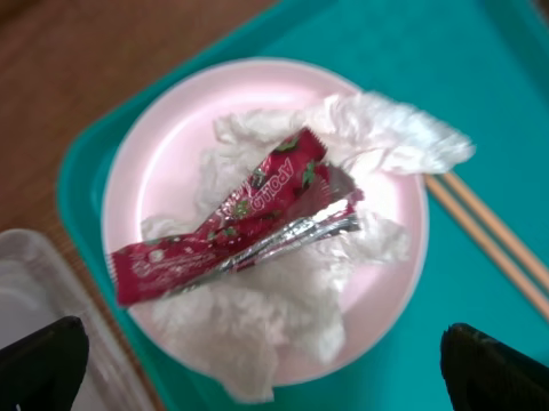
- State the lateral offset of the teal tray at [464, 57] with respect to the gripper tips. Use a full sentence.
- The side offset from the fingertips to the teal tray at [464, 57] works out to 12.3 cm right.
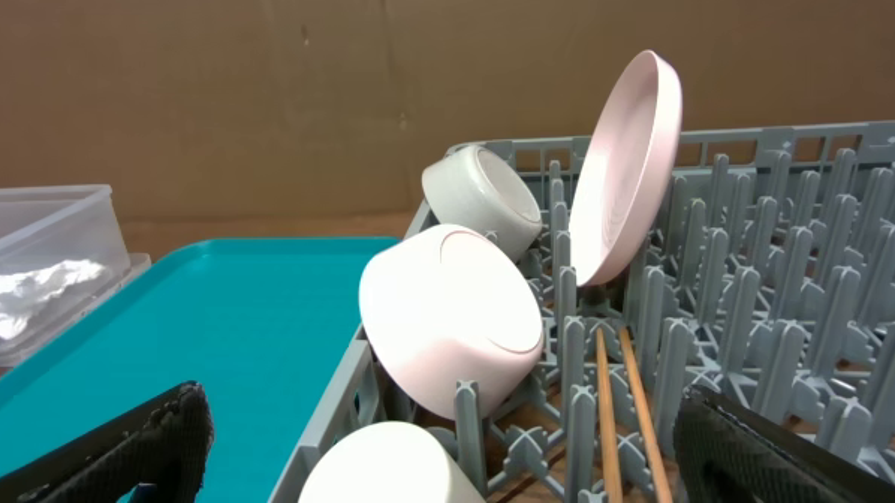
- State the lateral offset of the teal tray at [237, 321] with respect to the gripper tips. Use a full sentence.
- The side offset from the fingertips to the teal tray at [237, 321] works out to 19.4 cm left.
